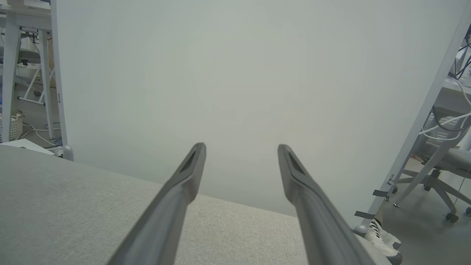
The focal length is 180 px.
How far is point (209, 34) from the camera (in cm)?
51.2
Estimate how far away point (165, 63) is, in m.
0.559
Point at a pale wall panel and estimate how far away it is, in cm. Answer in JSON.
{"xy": [235, 73], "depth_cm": 53.0}
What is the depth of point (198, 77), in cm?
55.3
